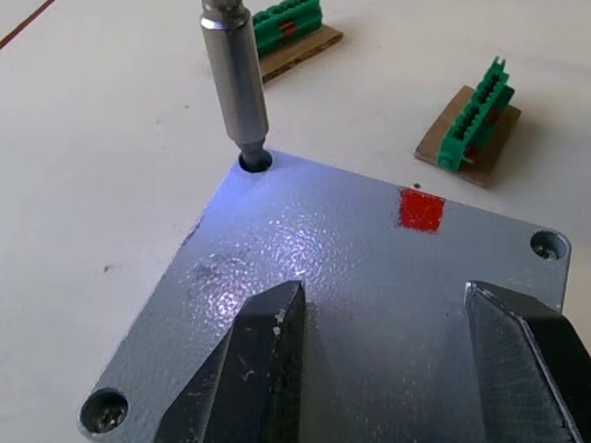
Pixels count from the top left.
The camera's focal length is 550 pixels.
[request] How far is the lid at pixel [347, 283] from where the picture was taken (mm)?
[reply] 108
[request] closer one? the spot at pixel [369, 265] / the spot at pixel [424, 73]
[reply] spot at pixel [369, 265]
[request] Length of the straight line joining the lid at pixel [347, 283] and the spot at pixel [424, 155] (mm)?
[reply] 105
